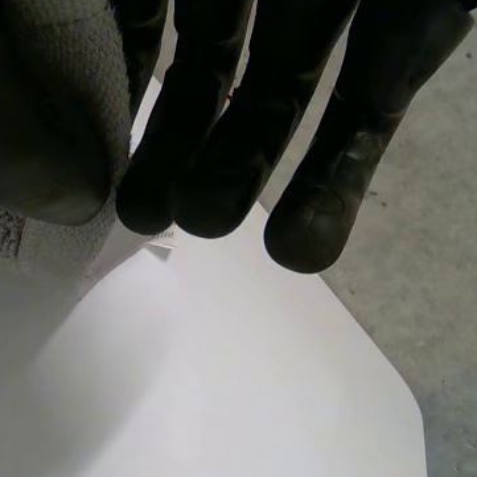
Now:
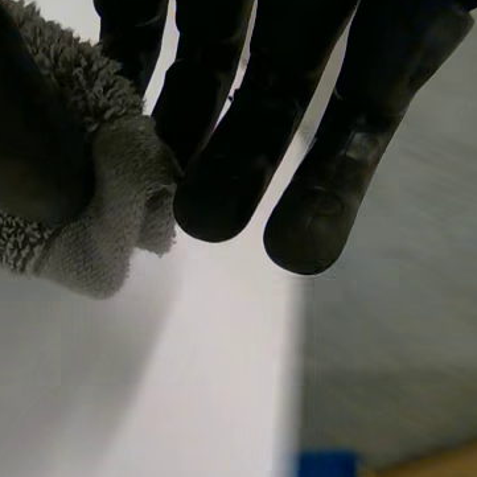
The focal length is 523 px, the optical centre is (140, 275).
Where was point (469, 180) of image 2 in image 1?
out of view
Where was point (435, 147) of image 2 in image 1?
out of view
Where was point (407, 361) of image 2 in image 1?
out of view
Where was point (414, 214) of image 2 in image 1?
out of view
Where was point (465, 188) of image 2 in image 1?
out of view
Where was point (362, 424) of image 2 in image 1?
out of view
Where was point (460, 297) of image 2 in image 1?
out of view
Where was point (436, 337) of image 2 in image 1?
out of view
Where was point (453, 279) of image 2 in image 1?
out of view
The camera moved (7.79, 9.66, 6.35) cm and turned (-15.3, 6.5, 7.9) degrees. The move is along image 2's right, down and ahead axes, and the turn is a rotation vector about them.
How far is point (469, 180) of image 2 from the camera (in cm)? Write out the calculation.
Match in image 1: out of view, so can't triangulate
Depth ≈ 59.8 cm
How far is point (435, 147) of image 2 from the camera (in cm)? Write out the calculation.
Match in image 1: out of view, so can't triangulate
Depth ≈ 58.9 cm
